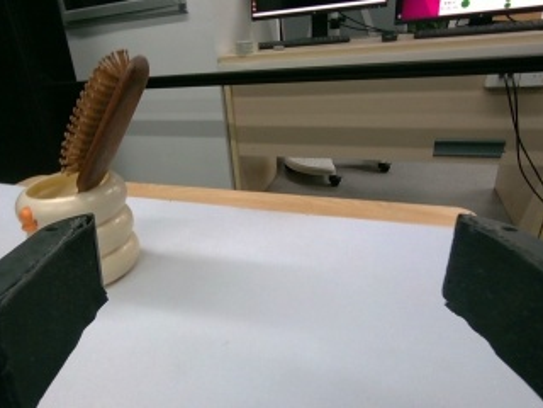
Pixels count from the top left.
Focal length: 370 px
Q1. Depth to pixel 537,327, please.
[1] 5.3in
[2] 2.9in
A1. [2]

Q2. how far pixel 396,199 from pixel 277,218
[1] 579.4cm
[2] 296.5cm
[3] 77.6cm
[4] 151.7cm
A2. [4]

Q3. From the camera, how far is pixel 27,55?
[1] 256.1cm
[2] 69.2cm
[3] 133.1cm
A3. [3]

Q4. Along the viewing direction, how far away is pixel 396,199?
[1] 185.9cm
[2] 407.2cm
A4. [1]

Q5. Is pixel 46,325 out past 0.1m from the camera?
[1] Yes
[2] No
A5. [2]

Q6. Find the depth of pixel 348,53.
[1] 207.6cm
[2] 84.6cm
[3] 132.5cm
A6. [3]

